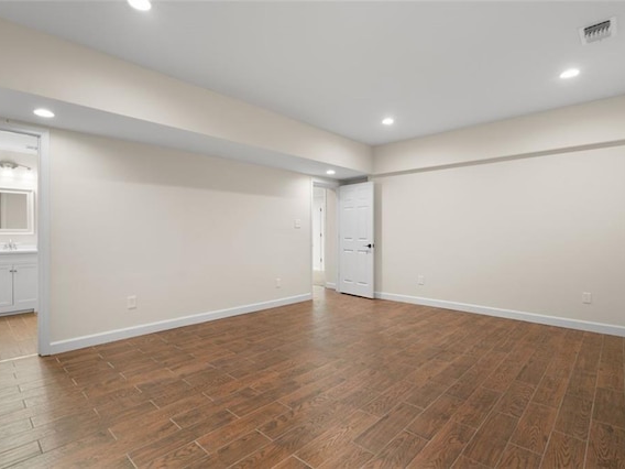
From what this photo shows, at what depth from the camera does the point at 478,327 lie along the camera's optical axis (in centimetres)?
418

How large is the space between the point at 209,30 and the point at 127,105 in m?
1.11

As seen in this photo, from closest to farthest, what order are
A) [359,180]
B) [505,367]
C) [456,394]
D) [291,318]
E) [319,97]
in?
[456,394]
[505,367]
[319,97]
[291,318]
[359,180]

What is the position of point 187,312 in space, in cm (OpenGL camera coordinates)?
(-174, -108, -415)

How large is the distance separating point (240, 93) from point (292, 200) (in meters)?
2.34

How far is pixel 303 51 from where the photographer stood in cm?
275

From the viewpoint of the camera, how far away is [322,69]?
10.1ft

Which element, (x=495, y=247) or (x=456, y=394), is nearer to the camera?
(x=456, y=394)

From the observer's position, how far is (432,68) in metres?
3.12

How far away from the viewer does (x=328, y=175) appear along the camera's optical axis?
609 centimetres

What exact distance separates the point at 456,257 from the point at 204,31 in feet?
15.3

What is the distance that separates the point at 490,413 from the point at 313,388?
1.28 m

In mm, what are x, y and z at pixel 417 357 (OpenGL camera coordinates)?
(1069, -1259, -3165)

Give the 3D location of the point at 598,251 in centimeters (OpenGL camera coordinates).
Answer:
(362, -22, -402)

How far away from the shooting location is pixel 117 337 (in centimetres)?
348

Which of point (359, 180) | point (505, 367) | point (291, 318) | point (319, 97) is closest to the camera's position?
point (505, 367)

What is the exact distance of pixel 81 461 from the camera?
161 cm

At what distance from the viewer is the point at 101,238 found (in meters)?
3.41

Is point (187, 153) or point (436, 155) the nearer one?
point (187, 153)

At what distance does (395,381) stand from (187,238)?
10.3 ft

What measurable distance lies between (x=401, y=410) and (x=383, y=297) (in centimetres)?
379

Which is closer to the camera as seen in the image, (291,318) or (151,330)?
(151,330)

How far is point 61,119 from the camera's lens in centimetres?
287
